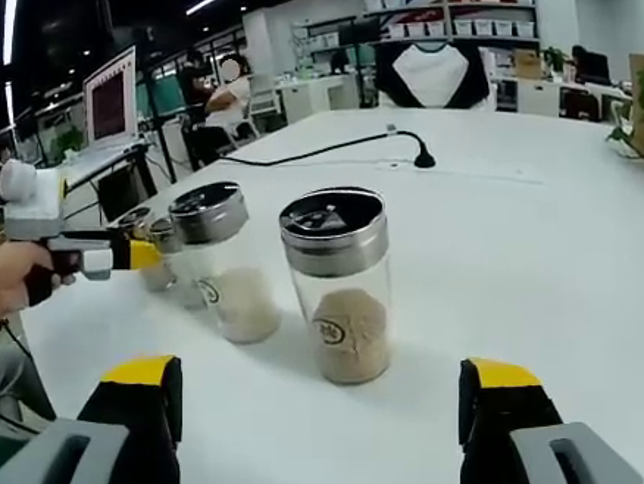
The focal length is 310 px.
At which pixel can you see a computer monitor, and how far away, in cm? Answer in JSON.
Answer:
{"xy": [106, 99], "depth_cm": 62.5}

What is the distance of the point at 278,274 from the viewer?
317 millimetres

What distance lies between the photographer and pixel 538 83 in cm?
182.3

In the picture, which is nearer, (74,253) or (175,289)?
(74,253)

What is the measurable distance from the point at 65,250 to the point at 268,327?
0.201 metres

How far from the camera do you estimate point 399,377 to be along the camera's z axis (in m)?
0.194

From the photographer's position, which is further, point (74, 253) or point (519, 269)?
point (519, 269)

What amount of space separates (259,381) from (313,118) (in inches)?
39.64

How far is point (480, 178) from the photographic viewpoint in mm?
429

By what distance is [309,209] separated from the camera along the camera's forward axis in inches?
6.18

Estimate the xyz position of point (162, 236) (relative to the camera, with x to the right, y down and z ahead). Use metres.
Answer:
(-0.138, -0.004, 0.244)

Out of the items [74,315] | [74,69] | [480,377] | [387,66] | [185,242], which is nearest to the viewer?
[480,377]

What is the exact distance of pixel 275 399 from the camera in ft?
0.637

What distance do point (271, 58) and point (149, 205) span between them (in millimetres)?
5745

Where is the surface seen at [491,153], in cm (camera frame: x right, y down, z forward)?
(32.6, -16.5, 51.4)

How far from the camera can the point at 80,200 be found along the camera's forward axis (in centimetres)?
151.6

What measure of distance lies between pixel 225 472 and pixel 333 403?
0.280 ft

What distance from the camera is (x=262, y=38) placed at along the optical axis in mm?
4937
